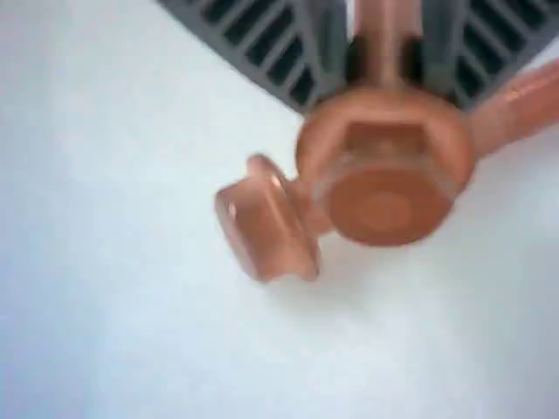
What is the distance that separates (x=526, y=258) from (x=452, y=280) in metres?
0.032

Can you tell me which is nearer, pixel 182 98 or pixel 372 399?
pixel 182 98

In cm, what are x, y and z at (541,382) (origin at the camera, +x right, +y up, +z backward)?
(14.4, -9.5, -21.5)

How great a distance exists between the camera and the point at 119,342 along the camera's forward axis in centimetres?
19.6

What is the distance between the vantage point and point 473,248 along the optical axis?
17.1 centimetres

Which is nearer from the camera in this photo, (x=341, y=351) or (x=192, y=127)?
(x=192, y=127)

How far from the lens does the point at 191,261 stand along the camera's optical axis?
6.78 inches

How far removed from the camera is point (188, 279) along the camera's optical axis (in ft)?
0.581

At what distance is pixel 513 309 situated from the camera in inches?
7.45

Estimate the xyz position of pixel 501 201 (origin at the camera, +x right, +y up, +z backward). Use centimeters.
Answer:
(9.0, 0.3, -16.0)

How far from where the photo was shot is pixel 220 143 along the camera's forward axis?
0.482 ft

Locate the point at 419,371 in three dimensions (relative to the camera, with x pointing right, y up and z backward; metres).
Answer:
(0.074, -0.085, -0.209)

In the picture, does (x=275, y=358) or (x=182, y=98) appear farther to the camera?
(x=275, y=358)

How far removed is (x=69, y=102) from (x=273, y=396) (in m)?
0.175

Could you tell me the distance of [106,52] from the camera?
0.135 m

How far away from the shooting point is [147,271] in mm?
174

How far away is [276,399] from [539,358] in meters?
0.140

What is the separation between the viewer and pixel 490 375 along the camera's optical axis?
21.1 cm

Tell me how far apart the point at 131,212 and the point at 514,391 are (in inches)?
8.74

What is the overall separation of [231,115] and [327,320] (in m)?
0.108

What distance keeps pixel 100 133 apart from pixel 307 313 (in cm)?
11.9
